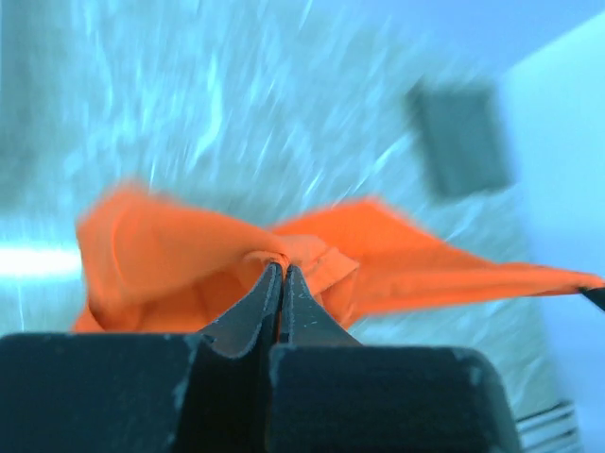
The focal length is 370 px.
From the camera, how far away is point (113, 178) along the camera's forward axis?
394 millimetres

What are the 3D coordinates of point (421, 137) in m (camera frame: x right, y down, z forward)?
(0.206, -0.158, 0.634)

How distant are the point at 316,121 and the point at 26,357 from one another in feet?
1.761

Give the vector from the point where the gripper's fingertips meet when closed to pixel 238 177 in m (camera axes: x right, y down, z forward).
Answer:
(-0.072, -0.082, 0.315)

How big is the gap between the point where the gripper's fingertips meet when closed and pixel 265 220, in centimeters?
32.4

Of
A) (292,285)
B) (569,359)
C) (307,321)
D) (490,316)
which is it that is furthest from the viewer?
(569,359)

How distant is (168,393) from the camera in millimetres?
32

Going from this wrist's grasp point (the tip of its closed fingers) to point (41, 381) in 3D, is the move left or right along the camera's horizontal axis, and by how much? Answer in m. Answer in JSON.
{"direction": "left", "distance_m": 0.016}

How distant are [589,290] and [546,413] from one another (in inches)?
18.98

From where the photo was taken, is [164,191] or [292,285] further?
[164,191]

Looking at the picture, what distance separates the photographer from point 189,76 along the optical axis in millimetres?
459

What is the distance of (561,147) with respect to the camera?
2.368 ft

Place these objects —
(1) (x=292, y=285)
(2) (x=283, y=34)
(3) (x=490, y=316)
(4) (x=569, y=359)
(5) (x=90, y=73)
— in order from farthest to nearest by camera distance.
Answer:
1. (4) (x=569, y=359)
2. (3) (x=490, y=316)
3. (2) (x=283, y=34)
4. (5) (x=90, y=73)
5. (1) (x=292, y=285)

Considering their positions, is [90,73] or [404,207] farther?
[404,207]

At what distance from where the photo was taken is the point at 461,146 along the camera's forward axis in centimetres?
65.9

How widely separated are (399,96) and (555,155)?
35.9cm

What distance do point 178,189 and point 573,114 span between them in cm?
74.2

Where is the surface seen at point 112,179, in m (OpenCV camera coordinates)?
(-0.202, -0.053, 0.393)

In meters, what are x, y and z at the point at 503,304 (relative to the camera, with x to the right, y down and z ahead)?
(0.365, 0.136, 0.663)

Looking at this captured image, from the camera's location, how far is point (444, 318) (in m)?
0.586

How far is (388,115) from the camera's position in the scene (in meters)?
0.615

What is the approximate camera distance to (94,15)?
1.369 ft

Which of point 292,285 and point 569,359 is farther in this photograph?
point 569,359

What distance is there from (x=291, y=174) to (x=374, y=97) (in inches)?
8.79

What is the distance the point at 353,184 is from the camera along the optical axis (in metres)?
0.550

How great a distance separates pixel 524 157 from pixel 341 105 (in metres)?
0.468

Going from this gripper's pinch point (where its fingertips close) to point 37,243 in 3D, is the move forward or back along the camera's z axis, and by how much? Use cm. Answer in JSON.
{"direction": "forward", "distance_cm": 20.1}
